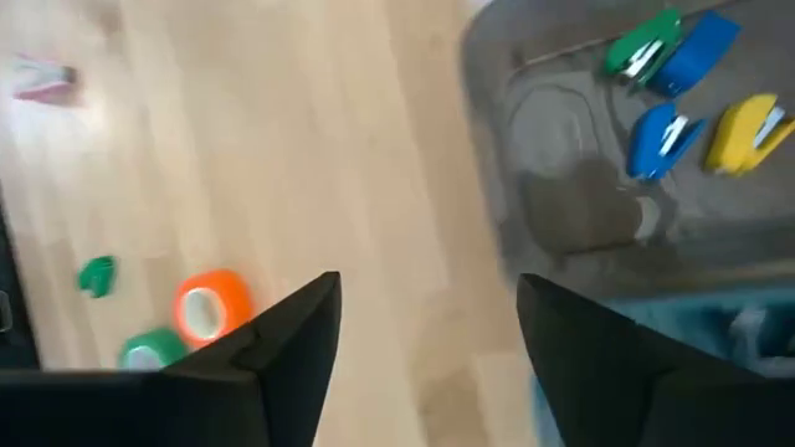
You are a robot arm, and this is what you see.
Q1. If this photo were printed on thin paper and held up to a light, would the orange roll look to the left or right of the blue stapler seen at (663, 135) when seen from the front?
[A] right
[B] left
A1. B

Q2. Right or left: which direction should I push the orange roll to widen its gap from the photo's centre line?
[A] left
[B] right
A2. A

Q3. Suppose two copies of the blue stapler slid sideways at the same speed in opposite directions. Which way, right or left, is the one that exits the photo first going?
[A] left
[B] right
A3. B

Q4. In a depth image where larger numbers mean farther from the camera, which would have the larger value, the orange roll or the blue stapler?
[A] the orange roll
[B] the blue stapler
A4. A

